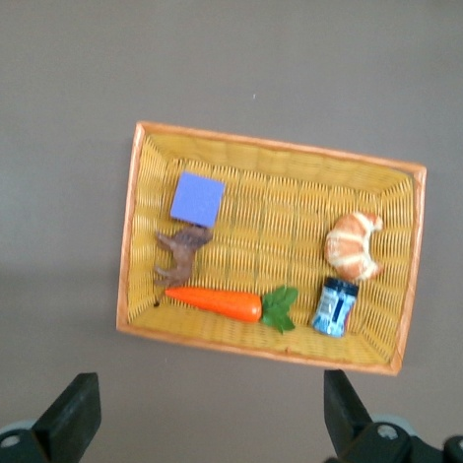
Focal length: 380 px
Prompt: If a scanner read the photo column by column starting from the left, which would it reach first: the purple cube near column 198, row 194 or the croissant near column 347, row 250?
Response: The purple cube.

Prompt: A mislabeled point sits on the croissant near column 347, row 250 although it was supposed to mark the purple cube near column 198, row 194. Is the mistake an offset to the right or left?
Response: Right.

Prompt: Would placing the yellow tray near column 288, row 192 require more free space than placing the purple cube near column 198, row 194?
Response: Yes.

